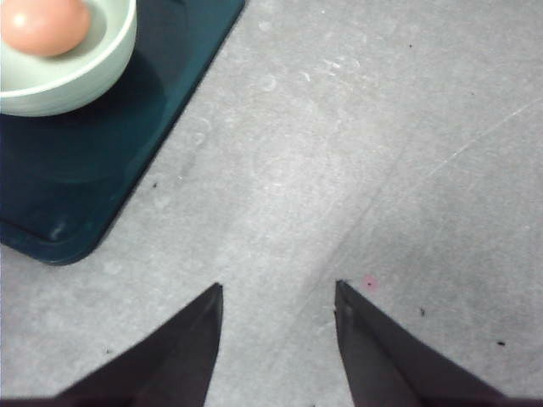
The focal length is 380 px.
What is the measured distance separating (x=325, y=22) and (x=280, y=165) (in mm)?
141

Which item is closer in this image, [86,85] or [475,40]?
[86,85]

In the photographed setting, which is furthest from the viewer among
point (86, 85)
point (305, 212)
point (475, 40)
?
point (475, 40)

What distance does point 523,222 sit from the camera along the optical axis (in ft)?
0.912

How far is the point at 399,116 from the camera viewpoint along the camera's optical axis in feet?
0.985

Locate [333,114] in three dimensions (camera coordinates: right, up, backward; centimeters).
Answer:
(4.2, 6.8, -29.5)

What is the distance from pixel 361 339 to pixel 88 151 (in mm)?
234

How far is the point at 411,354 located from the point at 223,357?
170 millimetres

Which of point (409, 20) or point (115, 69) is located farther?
point (409, 20)

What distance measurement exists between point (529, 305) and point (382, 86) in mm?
190

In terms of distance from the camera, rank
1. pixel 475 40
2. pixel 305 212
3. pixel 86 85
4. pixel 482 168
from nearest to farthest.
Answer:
pixel 86 85 < pixel 305 212 < pixel 482 168 < pixel 475 40

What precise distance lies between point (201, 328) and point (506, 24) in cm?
38.8

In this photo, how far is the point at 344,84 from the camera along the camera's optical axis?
12.05 inches

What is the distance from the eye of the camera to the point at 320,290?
0.247m

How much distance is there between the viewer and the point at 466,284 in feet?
0.845

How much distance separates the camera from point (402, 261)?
259 mm

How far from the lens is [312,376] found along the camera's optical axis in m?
0.229

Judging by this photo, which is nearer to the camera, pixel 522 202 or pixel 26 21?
pixel 26 21

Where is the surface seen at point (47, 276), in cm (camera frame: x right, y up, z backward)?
(-14.0, -4.5, -23.4)

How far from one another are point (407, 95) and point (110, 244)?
0.246m

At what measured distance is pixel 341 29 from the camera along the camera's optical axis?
1.068 ft

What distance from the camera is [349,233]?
0.862ft

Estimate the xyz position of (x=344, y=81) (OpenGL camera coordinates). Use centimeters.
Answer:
(5.2, 9.6, -30.7)
